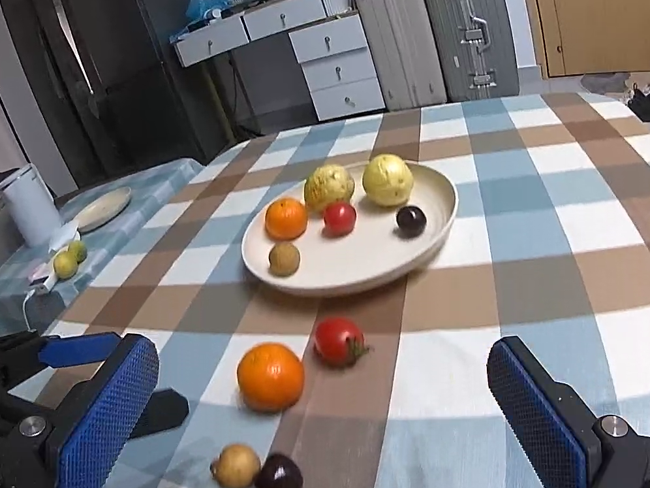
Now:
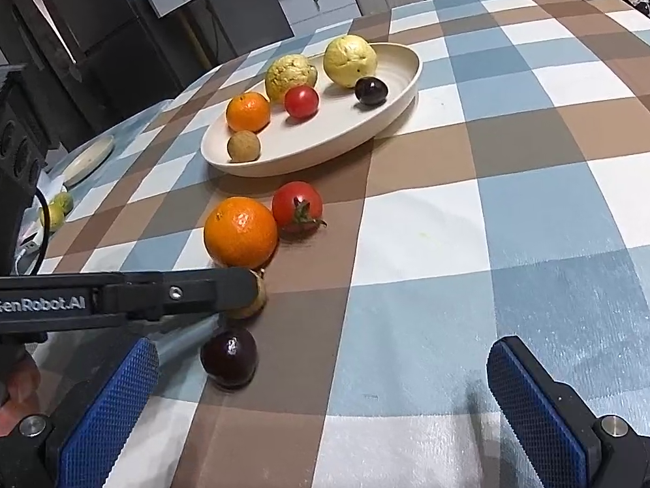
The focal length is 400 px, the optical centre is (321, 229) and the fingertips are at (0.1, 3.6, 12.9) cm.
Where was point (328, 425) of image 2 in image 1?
out of view
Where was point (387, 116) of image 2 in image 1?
[425, 254]
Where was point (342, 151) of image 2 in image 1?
[381, 283]
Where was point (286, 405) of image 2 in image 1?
out of view
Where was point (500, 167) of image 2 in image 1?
[520, 315]
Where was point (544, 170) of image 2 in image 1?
[557, 321]
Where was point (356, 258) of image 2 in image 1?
[392, 393]
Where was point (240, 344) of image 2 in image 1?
[285, 470]
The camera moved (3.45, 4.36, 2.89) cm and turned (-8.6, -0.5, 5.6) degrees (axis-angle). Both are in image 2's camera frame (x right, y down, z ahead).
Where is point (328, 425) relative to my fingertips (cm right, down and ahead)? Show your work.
In image 1: out of view, so can't triangulate
Depth ≈ 14.4 cm
Right of the camera ≈ 0.3 cm
Down from the camera ≈ 7.7 cm
Offset = (right, down, depth) − fingertips = (0.3, 7.7, 14.4) − (0.1, 3.6, 12.9) = (0.2, 4.1, 1.5) cm
Between the fingers? no
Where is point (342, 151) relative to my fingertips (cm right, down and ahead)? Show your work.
In image 1: (381, 283)
Lens distortion: small
Without the rotation = (381, 283) rotated by (8.6, 0.5, -5.6) degrees = (386, 217)
Parallax in y = 217 − 151 = 66 px
Pixels from centre = 217 − 229 = -12 px
Depth = (focal length × move down − pixels from centre × move ahead) / parallax = (400 × 4.36 − (-12) × 2.89) / 66 = (1744 − (-34.68)) / 66 = 1778.68 / 66 = 26.9 cm
Right of the camera = (x − centre x) × depth / focal length = (342 − 321) × 26.9 / 400 = 1.4 cm
Down from the camera = (y − centre y) × depth / focal length = (151 − 229) × 26.9 / 400 = -5.2 cm
Offset = (right, down, depth) − fingertips = (1.4, -5.2, 26.9) − (0.1, 3.6, 12.9) = (1.3, -8.8, 14.0) cm
Between the fingers? no
